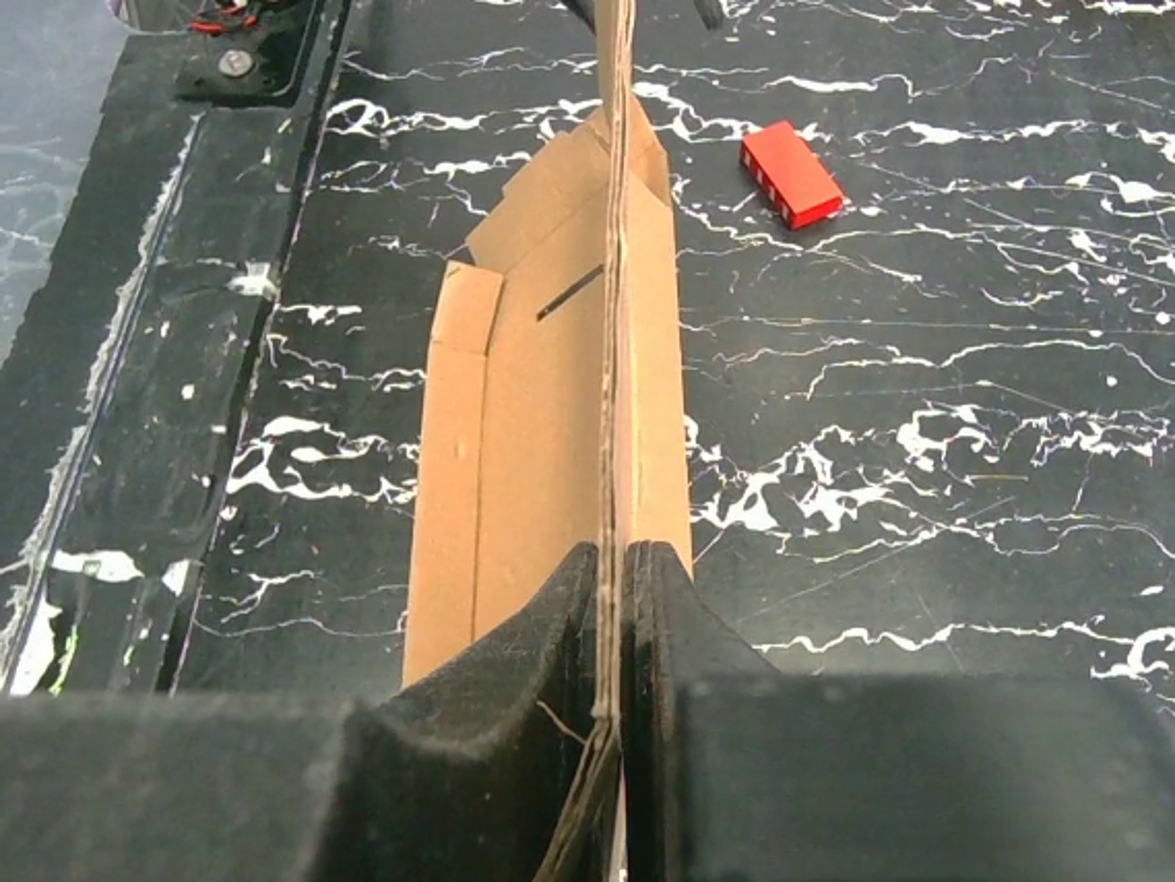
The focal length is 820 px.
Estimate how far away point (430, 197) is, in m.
0.44
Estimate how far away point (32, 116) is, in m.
0.47
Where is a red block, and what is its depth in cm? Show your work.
Location: (794, 174)
Opposite edges: (767, 192), (817, 155)
Span in the image = sqrt((817 - 767)**2 + (192 - 155)**2) = 62 px
Real span ~ 3.3 cm
Distance from the camera = focal length * real span / span in the image = 820 * 3.3 / 62 = 43.6 cm
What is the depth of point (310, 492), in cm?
36.8
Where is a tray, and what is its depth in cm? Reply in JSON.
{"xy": [496, 443], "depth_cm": 35.6}
